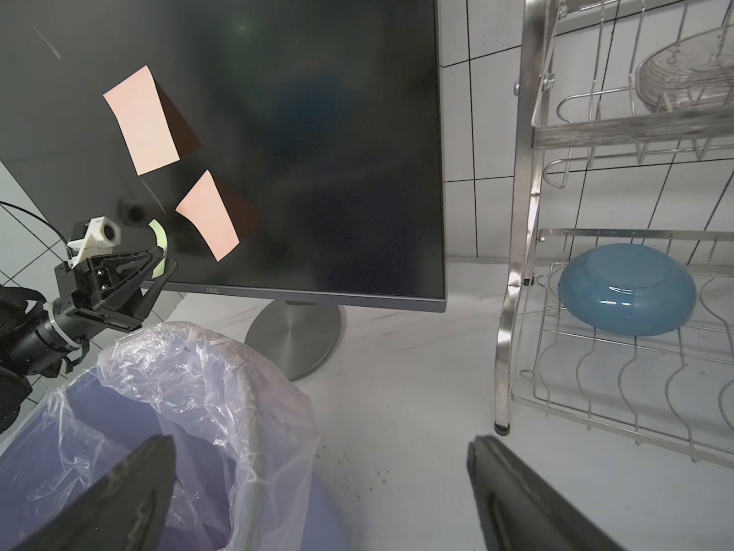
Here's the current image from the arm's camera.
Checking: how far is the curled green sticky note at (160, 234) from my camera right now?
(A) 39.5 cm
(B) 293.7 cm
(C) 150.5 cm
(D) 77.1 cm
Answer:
(A) 39.5 cm
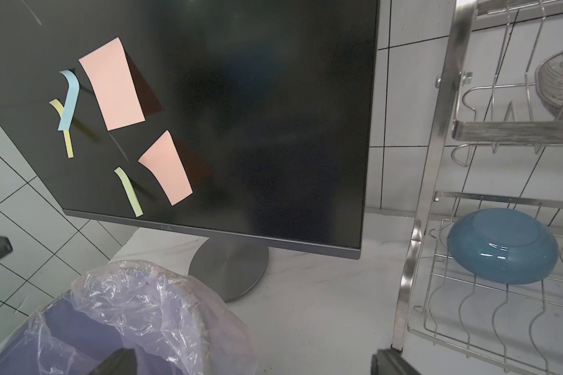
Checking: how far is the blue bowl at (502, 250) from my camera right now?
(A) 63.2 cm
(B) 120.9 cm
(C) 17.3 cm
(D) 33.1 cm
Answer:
(D) 33.1 cm
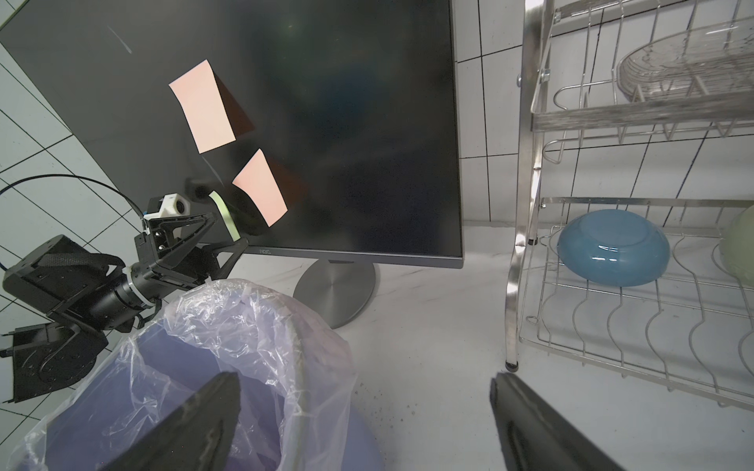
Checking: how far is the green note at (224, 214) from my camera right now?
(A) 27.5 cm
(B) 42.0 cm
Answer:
(B) 42.0 cm
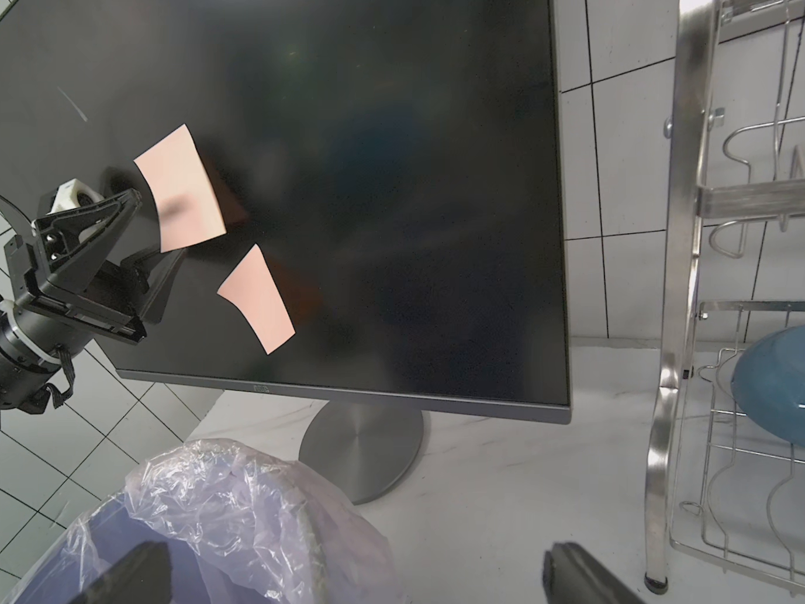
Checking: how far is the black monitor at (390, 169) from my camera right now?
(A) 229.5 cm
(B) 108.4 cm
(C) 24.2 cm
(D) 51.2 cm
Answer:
(C) 24.2 cm
